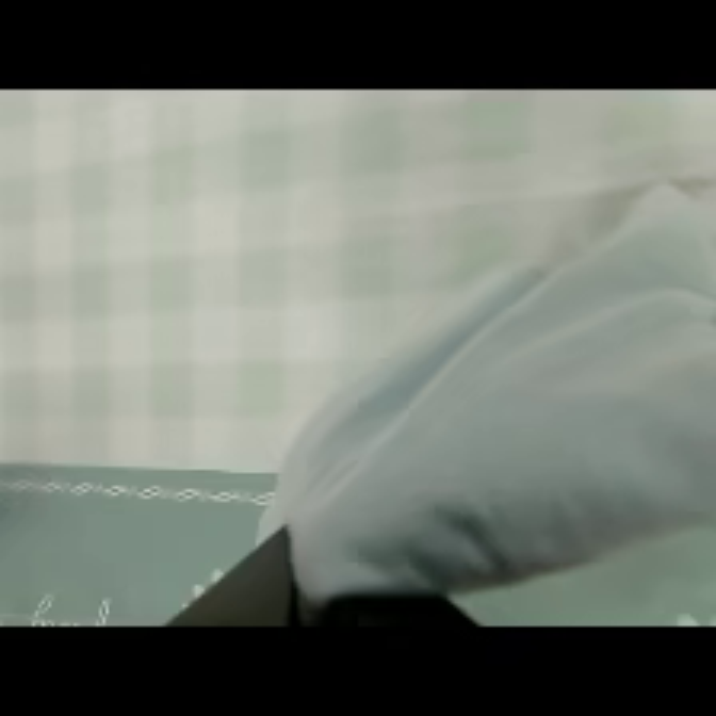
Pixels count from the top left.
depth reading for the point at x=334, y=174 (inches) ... 19
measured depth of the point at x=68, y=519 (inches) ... 24
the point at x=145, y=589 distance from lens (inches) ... 23
